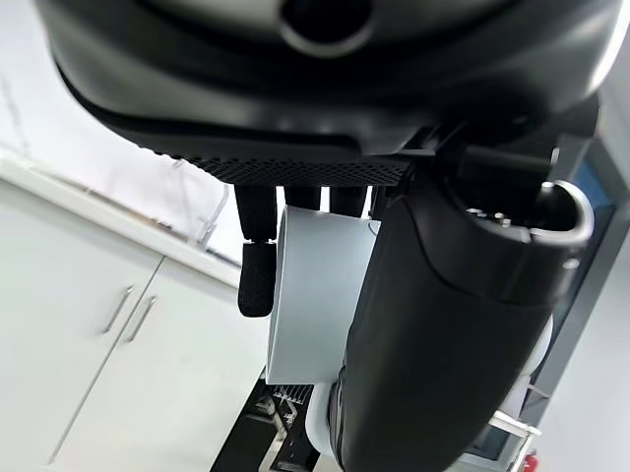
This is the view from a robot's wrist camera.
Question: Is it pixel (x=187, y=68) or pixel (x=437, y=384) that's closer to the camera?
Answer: Pixel (x=187, y=68).

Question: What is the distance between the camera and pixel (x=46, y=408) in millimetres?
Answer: About 714 mm.

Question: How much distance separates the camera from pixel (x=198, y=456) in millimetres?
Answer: About 872 mm.

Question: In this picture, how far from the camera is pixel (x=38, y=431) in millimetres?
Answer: About 704 mm.

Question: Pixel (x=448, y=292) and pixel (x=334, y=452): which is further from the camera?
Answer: Pixel (x=334, y=452).

